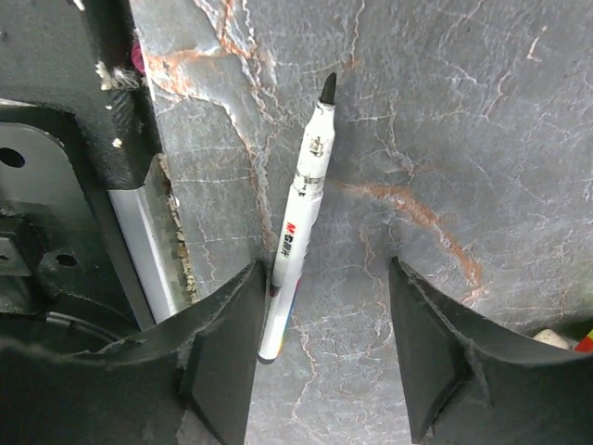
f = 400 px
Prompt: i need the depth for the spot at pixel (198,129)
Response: About 114 millimetres.

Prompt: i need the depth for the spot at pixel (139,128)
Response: About 117 millimetres.

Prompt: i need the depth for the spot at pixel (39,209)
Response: About 126 millimetres.

